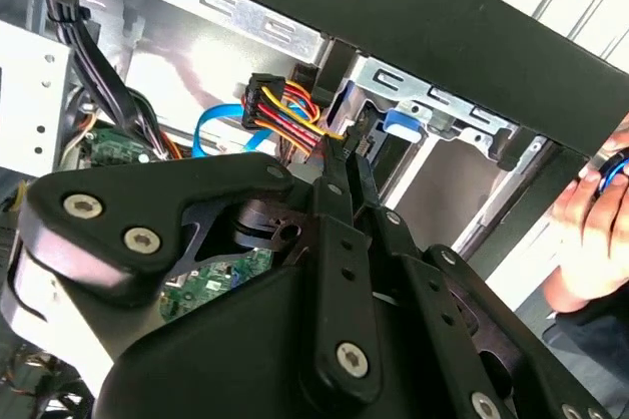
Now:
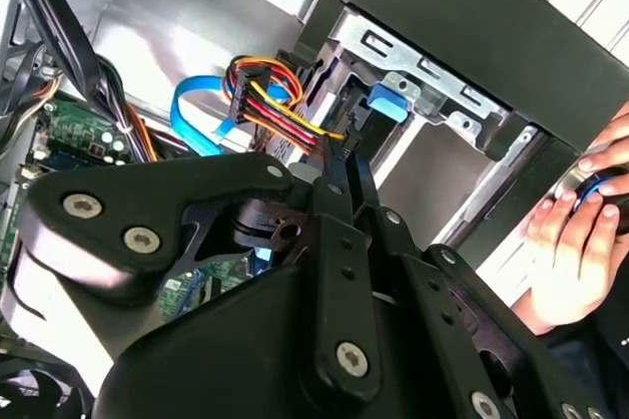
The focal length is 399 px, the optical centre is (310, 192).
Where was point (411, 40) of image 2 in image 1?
[418, 75]
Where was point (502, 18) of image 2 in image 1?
[504, 46]
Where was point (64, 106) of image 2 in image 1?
[103, 133]
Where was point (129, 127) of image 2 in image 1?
[165, 153]
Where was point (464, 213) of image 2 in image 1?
[481, 218]
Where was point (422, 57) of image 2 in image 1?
[431, 87]
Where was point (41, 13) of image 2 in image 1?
[85, 71]
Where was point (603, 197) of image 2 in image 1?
[628, 178]
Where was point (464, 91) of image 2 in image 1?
[473, 112]
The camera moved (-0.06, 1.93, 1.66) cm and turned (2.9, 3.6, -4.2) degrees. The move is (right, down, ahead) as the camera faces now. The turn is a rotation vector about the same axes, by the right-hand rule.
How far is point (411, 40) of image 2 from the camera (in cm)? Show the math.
Match in image 1: (418, 75)
Lens distortion: small
With the camera's turn undone = (418, 75) rotated by (-2.9, -3.6, 4.2) degrees = (398, 105)
Shift in y = 105 - 40 = 65 px
Pixels from centre = 105 - 192 = -87 px
Depth = (focal length * move down - pixels from centre * move ahead) / shift = (399 * 1.93 - (-87) * 1.66) / 65 = (770.07 - (-144.42)) / 65 = 914.49 / 65 = 14.1 cm
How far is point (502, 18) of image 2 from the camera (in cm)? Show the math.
Match in image 1: (504, 46)
Lens distortion: small
With the camera's turn undone = (504, 46) rotated by (-2.9, -3.6, 4.2) degrees = (480, 85)
Shift in y = 85 - 18 = 67 px
Pixels from centre = 85 - 192 = -107 px
Depth = (focal length * move down - pixels from centre * move ahead) / shift = (399 * 1.93 - (-107) * 1.66) / 67 = (770.07 - (-177.62)) / 67 = 947.69 / 67 = 14.1 cm
